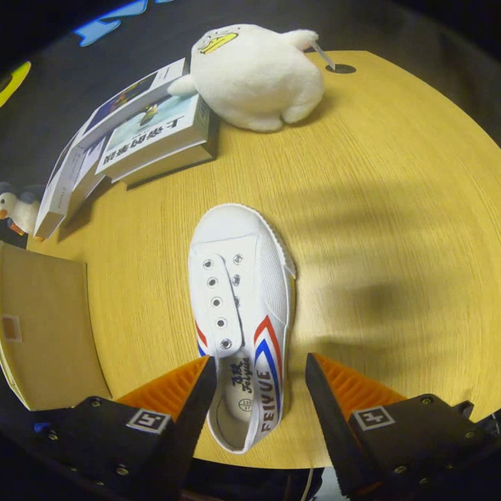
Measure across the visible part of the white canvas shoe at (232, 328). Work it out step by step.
Real size ≈ 7.3 cm
Edge pixels: (196, 328), (290, 328)
Size in the image = 290 - 196 = 94 px
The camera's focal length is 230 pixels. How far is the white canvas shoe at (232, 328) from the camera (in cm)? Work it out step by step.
Depth = focal length * real size / size in the image = 230 * 7.3 / 94 = 17.9 cm
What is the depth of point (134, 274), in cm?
28.2
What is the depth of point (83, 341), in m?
0.27
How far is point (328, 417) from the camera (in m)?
0.08
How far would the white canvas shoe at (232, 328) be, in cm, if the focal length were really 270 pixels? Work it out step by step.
Depth = focal length * real size / size in the image = 270 * 7.3 / 94 = 21.0 cm
